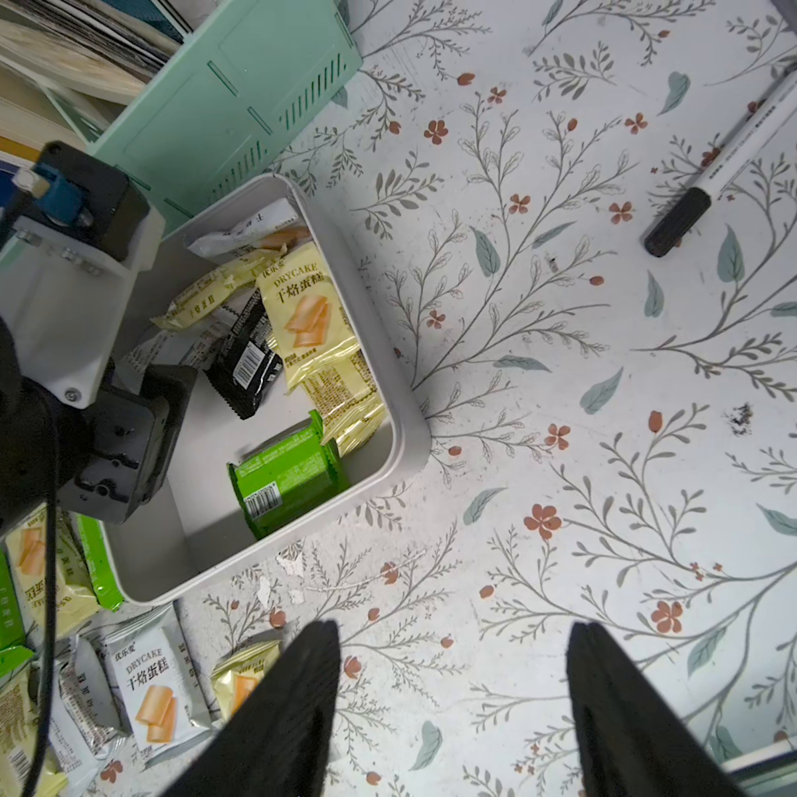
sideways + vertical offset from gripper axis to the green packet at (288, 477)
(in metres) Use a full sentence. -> Move the gripper 0.108 m to the left and 0.083 m down.
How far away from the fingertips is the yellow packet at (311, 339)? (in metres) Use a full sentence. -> The yellow packet at (311, 339) lies roughly 0.198 m from the fingertips.
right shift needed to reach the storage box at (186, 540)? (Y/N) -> N.
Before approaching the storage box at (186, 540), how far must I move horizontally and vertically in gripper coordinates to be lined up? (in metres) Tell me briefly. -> Move 0.188 m to the left and 0.136 m down.
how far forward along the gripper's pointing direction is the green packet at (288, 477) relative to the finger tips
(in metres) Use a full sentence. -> Counting only the direction the gripper points, the green packet at (288, 477) is ahead of the jaw tips by 0.165 m.
